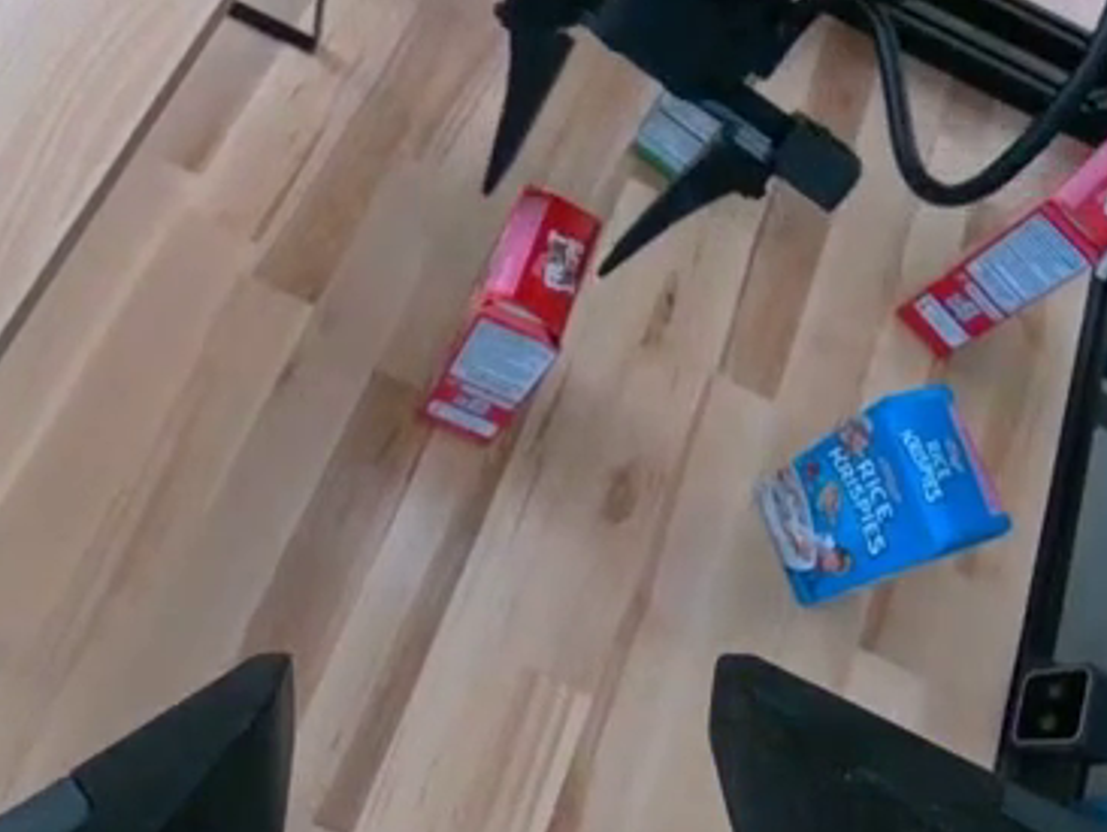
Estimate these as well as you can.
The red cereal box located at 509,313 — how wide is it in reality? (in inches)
1.5
